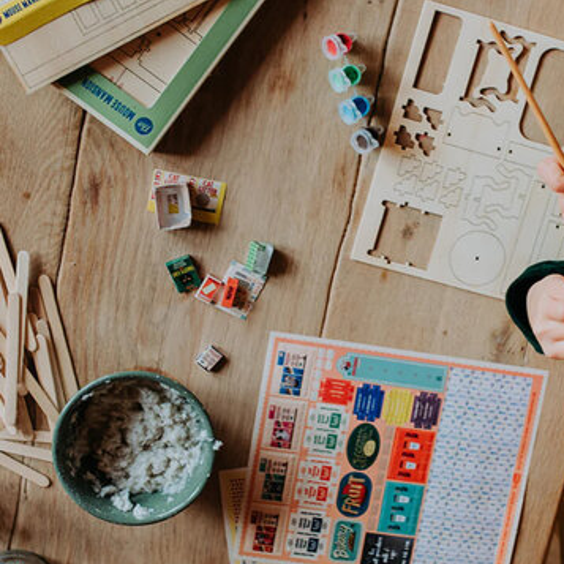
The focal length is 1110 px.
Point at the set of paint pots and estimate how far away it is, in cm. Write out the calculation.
Pixel: (349, 84)
Opposite edges: (334, 35), (367, 152)
Apparent size = sqrt((367 - 334)**2 + (152 - 35)**2) = 122 px
Physical size ~ 9.1 cm
Distance from the camera = focal length * physical size / apparent size = 1110 * 9.1 / 122 = 82.8 cm
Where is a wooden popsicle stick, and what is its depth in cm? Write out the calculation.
Pixel: (59, 337)
Opposite edges: (43, 275), (71, 395)
Apparent size = sqrt((71 - 43)**2 + (395 - 275)**2) = 123 px
Physical size ~ 9.6 cm
Distance from the camera = focal length * physical size / apparent size = 1110 * 9.6 / 123 = 86.6 cm
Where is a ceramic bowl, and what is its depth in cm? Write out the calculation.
Pixel: (144, 500)
Opposite edges: (52, 435), (207, 479)
Apparent size = sqrt((207 - 52)**2 + (479 - 435)**2) = 161 px
Physical size ~ 11.8 cm
Distance from the camera = focal length * physical size / apparent size = 1110 * 11.8 / 161 = 81.4 cm
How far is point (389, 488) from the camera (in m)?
0.885
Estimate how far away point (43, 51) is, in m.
0.809
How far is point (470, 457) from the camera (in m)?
0.885
